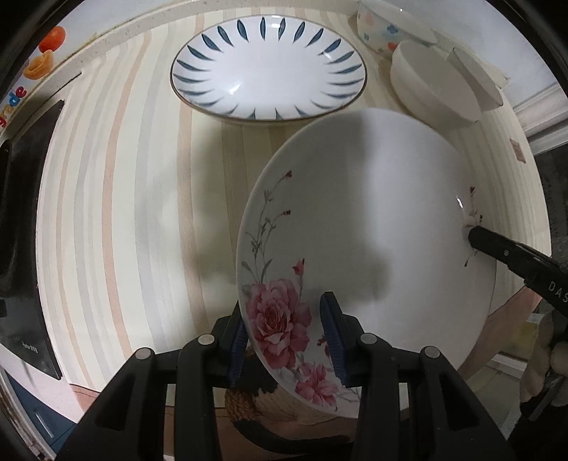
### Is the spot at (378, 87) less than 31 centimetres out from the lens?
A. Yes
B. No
A.

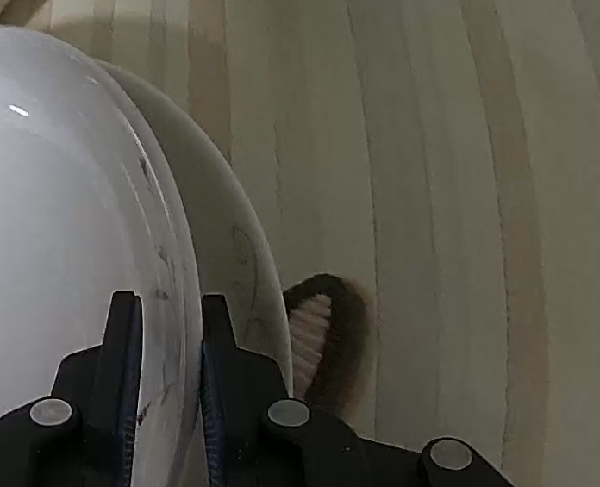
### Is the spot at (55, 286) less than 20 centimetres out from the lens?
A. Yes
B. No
A.

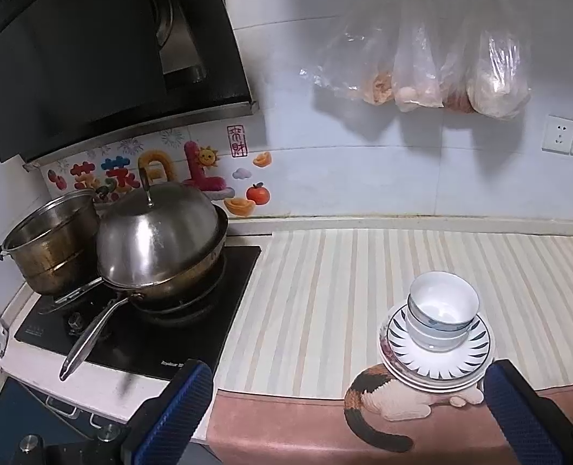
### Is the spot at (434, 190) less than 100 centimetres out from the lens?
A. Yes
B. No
A.

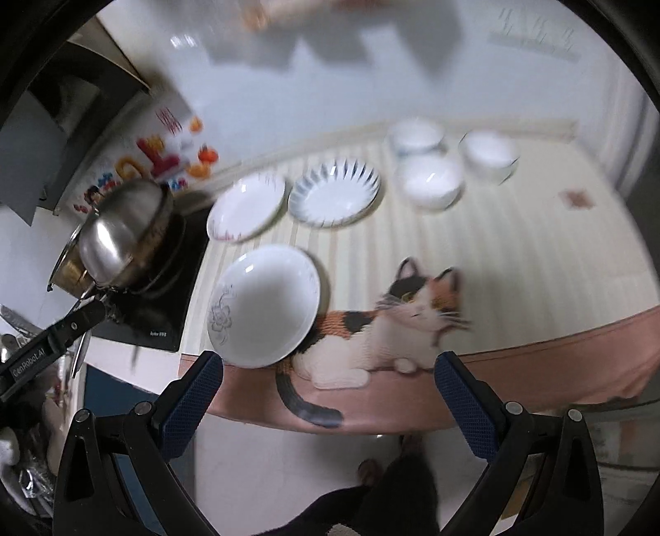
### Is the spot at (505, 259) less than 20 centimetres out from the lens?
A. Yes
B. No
B.

